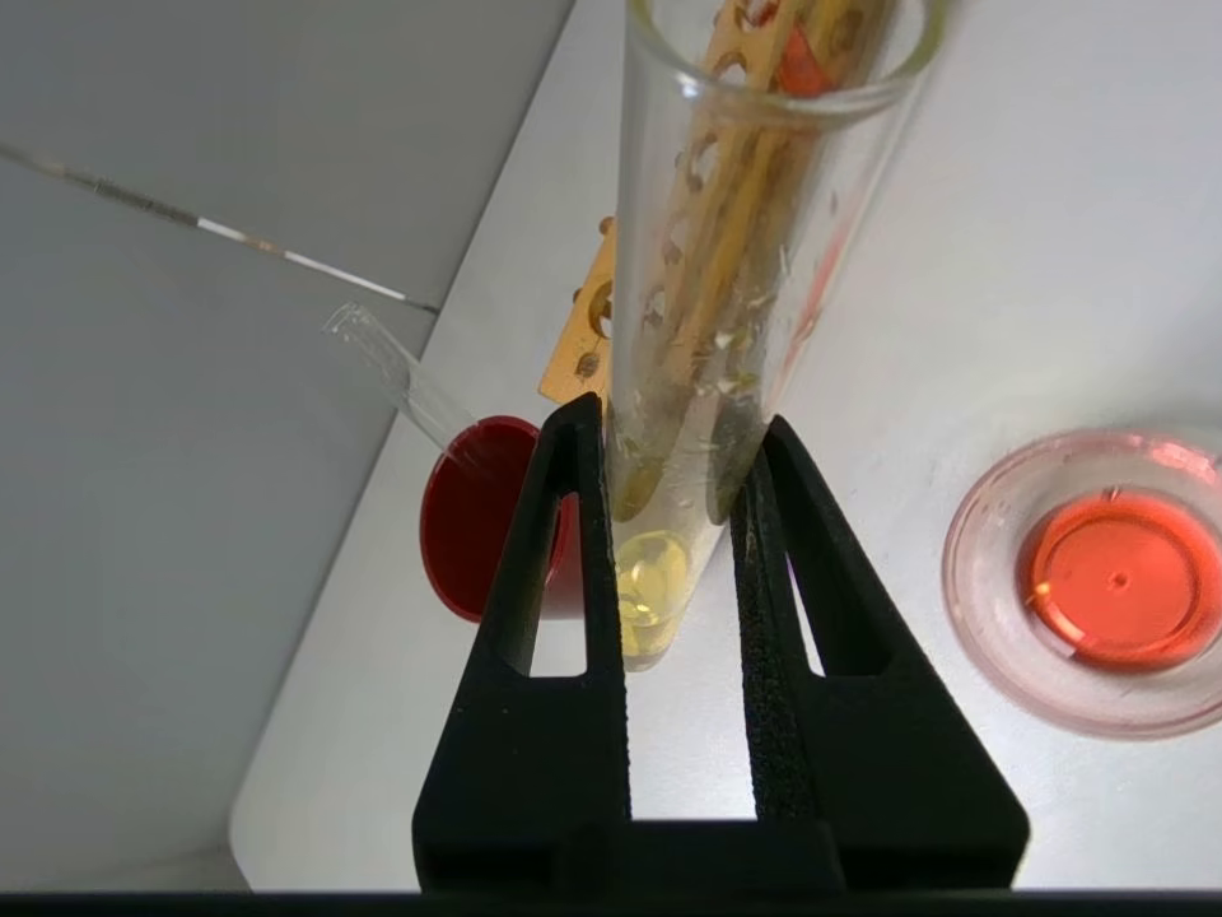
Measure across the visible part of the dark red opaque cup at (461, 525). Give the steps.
Actual size ≈ 7.8 cm
Edges: (439, 598), (496, 416)
Apparent size = √((496 - 439)² + (598 - 416)²) = 191 px
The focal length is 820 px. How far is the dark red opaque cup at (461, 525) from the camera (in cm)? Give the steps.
Distance = focal length × actual size / apparent size = 820 × 7.8 / 191 = 33.5 cm
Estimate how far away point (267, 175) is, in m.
0.40
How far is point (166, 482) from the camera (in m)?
0.43
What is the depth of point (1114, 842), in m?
0.26
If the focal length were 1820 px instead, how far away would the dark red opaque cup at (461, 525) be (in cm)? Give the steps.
Distance = focal length × actual size / apparent size = 1820 × 7.8 / 191 = 74.3 cm
